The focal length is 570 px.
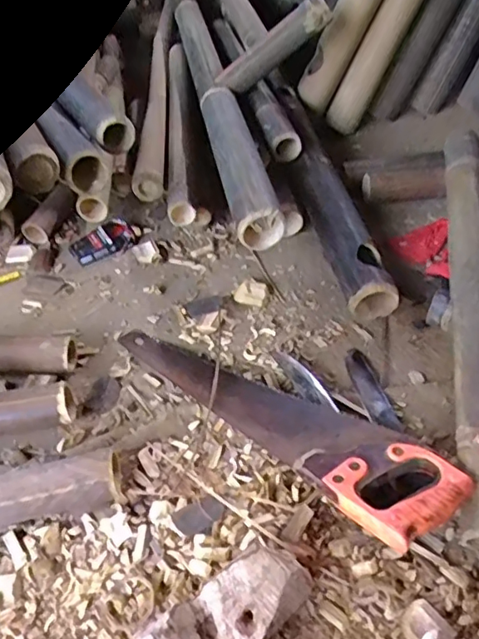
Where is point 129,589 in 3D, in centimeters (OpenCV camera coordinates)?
(-11.3, 27.6, 57.2)

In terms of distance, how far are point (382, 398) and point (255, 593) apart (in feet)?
1.017

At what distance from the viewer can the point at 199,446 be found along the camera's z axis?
69.9cm

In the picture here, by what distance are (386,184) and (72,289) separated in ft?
1.973

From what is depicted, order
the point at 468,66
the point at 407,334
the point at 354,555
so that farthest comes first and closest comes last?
the point at 468,66 → the point at 407,334 → the point at 354,555

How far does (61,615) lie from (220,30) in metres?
1.245

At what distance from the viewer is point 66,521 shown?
63.2 centimetres

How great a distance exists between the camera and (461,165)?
0.855 m

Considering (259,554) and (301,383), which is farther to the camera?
(301,383)

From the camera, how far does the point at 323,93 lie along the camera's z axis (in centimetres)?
117.5

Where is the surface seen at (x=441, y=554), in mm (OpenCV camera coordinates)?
(210, 244, 590)

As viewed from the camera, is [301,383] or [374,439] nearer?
[374,439]

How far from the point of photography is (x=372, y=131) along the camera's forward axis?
1.238m

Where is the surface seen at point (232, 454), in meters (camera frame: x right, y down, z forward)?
(-0.009, 0.164, 0.684)

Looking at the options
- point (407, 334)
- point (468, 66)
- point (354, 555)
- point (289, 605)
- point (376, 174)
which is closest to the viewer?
point (289, 605)

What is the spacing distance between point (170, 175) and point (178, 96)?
10.19 inches

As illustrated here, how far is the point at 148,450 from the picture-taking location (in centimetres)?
69.4

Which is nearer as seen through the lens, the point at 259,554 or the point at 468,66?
the point at 259,554

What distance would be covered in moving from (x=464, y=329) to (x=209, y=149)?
0.542 metres

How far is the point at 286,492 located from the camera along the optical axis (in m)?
0.641

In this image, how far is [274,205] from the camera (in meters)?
0.801

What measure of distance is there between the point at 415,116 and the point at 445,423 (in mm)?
826

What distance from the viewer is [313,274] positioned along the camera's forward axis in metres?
0.930
